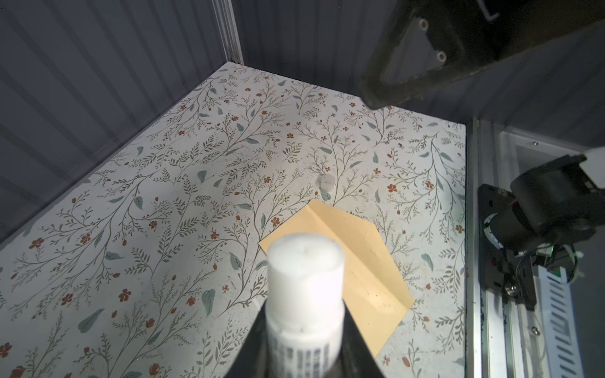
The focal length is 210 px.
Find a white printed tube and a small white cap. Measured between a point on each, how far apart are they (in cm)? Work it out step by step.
White printed tube: at (309, 348), depth ≈ 5.9 cm
Small white cap: at (318, 255), depth ≈ 6.0 cm
Difference across the image ≈ 2.4 cm
Depth difference = 6.0 − 5.9 = 0.1 cm
Total distance = √(difference across the image² + depth difference²) = √(2.4² + 0.1²) = 2.4 cm
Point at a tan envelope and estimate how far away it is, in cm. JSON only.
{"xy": [377, 295], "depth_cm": 31.7}
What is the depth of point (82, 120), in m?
0.42
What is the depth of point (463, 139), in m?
0.50
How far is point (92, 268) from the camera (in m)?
0.34
